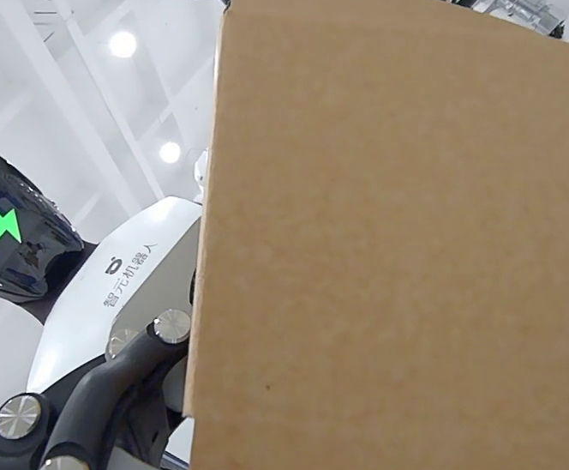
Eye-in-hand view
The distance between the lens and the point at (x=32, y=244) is 50 cm.
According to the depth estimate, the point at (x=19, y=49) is 317 cm from the camera.
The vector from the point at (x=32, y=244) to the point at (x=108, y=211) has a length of 417 cm.
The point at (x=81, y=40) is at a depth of 347 cm.
